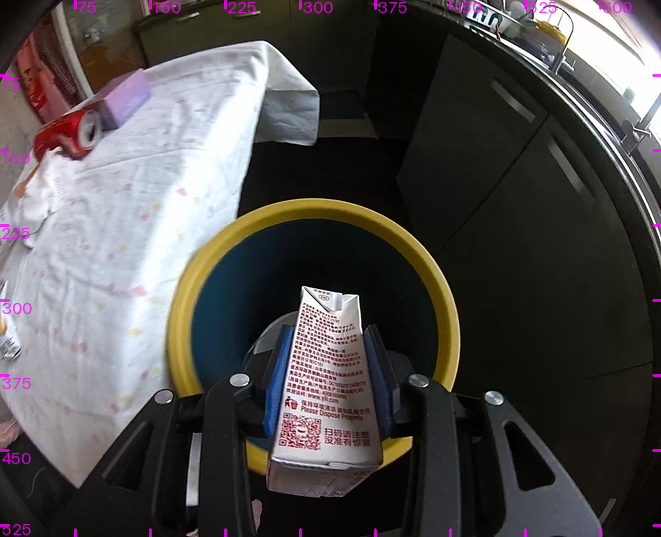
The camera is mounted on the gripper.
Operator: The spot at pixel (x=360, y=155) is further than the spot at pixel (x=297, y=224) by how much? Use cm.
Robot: approx. 87.3 centimetres
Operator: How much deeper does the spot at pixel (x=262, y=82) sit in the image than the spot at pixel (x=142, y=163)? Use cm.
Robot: approx. 7.4 centimetres
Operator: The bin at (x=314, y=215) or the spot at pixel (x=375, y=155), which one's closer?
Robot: the bin at (x=314, y=215)
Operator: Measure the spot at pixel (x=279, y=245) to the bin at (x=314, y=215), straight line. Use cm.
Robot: approx. 4.8 centimetres
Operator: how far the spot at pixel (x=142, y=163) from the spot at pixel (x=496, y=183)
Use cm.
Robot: approx. 59.1 centimetres
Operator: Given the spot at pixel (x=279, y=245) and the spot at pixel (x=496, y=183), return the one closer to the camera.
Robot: the spot at pixel (x=279, y=245)
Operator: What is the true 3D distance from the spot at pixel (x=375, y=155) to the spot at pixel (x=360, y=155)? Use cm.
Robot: approx. 7.2 centimetres
